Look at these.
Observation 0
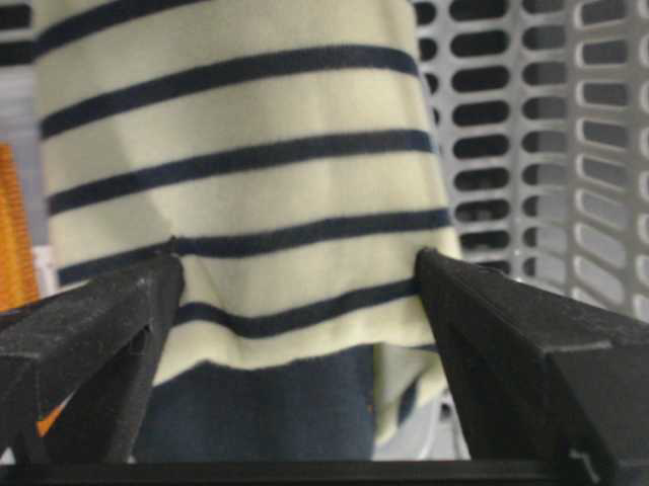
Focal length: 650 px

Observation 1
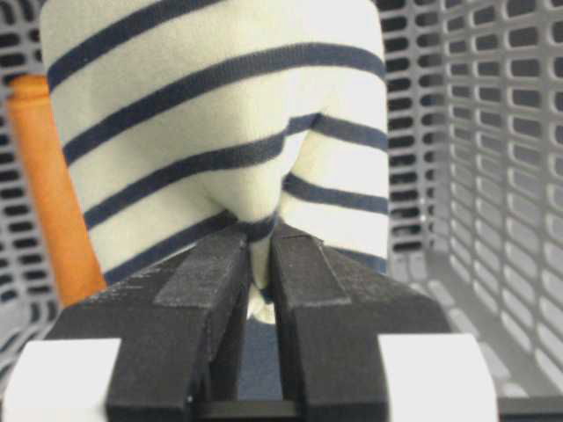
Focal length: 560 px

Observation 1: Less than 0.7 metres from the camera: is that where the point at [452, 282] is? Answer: yep
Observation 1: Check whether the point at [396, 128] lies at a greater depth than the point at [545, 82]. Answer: yep
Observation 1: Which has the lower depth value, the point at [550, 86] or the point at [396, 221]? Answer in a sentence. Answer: Of the point at [550, 86] and the point at [396, 221], nearest the camera position is the point at [550, 86].
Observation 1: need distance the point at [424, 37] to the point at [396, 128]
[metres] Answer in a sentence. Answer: The distance of the point at [424, 37] from the point at [396, 128] is about 0.069 metres.
